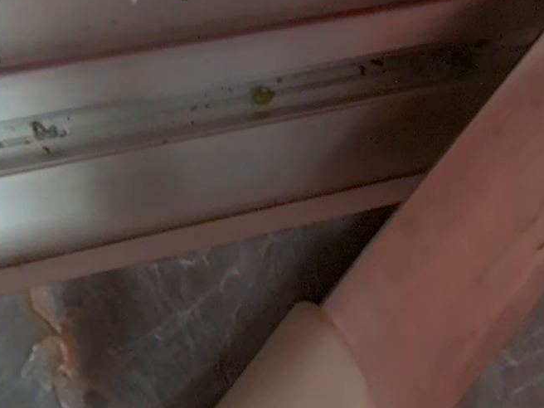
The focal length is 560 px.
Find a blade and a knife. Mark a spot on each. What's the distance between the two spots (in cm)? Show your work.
Blade: pixel (445, 284), depth ~ 11.3 cm
Knife: pixel (368, 360), depth ~ 11.6 cm
Gap in the image plane ~ 2.1 cm
Depth gap = 11.6 - 11.3 = 0.3 cm
Straight-line distance = sqrt(gap in the image plane**2 + depth gap**2) = sqrt(2.1**2 + 0.3**2) = 2.1 cm
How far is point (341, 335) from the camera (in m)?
0.12
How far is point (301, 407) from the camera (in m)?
0.12
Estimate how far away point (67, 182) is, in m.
0.12
